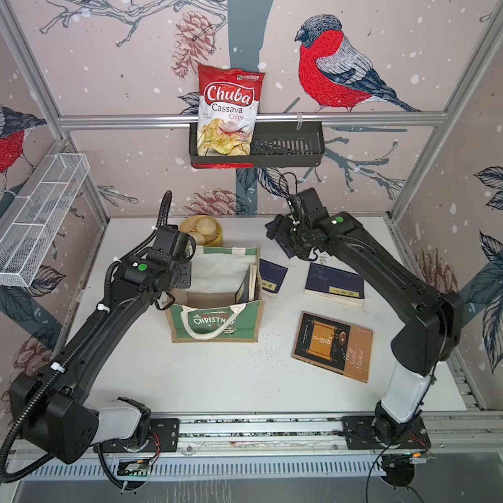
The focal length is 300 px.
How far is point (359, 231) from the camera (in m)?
0.58
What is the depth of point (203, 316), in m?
0.82
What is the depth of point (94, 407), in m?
0.52
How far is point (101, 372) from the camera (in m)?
0.46
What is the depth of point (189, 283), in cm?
70.9
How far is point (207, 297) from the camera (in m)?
0.97
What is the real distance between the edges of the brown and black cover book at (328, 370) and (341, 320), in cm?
15.3
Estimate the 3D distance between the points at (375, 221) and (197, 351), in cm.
85.3
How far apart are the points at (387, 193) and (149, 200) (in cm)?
94.8
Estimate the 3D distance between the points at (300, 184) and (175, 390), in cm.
82.6
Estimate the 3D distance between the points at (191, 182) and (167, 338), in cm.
57.2
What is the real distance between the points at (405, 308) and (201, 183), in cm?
85.7
